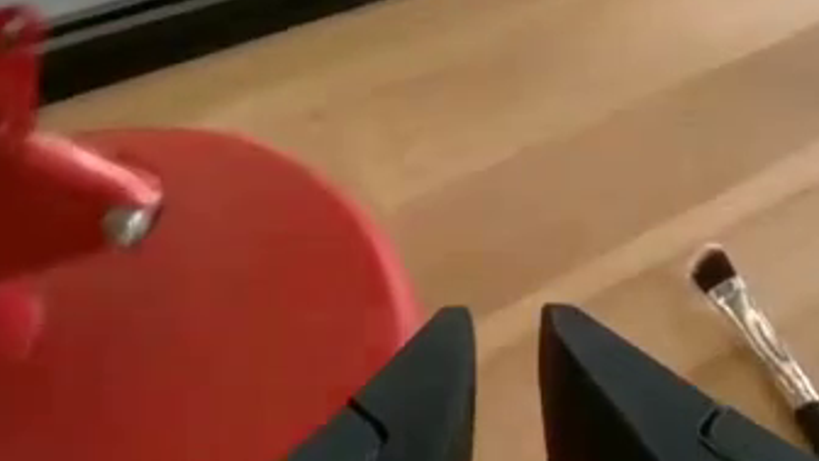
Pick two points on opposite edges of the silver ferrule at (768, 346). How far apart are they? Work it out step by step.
Real size ≈ 4.1 cm
Opposite edges: (720, 283), (811, 404)
Apparent size = √((811 − 720)² + (404 − 283)²) = 151 px
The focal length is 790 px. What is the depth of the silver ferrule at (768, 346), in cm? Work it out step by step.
Distance = focal length × real size / apparent size = 790 × 4.1 / 151 = 21.5 cm
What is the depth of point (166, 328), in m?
0.179
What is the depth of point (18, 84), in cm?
13.7
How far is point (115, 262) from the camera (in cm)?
19.1
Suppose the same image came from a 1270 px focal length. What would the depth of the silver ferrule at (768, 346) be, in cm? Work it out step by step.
Distance = focal length × real size / apparent size = 1270 × 4.1 / 151 = 34.5 cm
